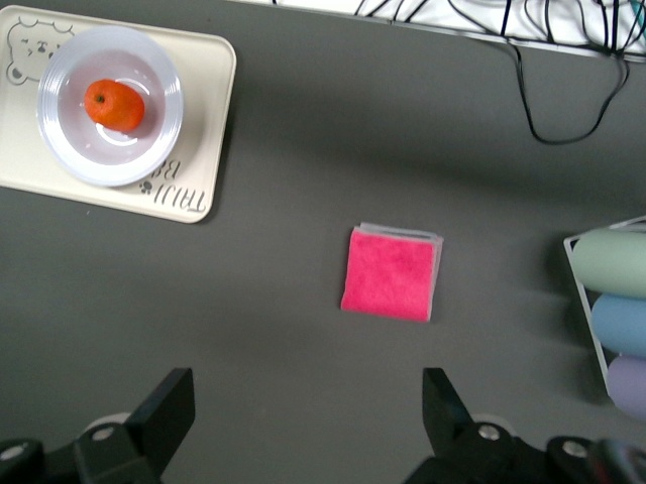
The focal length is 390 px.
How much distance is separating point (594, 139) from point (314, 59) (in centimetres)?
39.2

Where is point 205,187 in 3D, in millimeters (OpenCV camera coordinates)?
(-177, -82, 569)

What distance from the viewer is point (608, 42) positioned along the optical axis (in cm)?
50.6

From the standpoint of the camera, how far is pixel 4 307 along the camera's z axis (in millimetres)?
615

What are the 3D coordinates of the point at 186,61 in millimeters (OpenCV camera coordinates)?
(-204, -266, 565)

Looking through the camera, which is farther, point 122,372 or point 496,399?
point 122,372

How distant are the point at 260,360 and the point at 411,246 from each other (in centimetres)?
27.3

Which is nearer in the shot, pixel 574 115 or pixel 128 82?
pixel 574 115

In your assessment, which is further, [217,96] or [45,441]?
[45,441]

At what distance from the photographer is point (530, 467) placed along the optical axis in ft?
0.319

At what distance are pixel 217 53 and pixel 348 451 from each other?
0.606 meters

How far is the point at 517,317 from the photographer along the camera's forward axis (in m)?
0.533

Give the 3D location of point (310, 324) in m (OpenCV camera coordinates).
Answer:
(-0.023, 0.117, 0.563)

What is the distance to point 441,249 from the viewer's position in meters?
0.539

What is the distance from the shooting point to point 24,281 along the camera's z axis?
609 mm

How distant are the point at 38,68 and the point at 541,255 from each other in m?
0.787

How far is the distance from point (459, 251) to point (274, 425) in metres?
0.369

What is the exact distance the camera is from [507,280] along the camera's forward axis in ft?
1.745

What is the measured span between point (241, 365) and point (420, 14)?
21.97 inches

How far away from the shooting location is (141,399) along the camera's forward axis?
59.6 centimetres

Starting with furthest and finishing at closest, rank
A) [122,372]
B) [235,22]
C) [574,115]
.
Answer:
[122,372], [235,22], [574,115]

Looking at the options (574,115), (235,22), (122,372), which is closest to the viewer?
(574,115)

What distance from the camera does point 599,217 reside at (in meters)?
0.516
